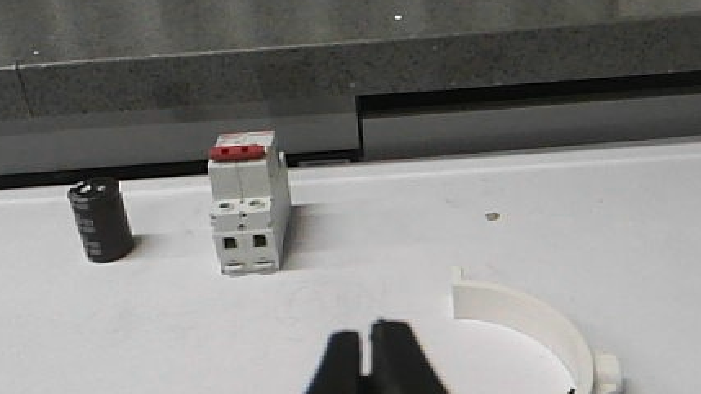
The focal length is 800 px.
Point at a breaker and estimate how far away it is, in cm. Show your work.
Position in the image: (245, 162)
Edge pixels: (245, 132), (254, 272)
Size in the image = √((254 - 245)² + (272 - 132)²) = 140 px
True size ≈ 8.4 cm
Distance from the camera = focal length · true size / size in the image = 800 · 8.4 / 140 = 48.0 cm
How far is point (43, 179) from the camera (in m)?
0.615
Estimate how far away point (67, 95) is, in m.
0.564
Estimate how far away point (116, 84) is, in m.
0.559
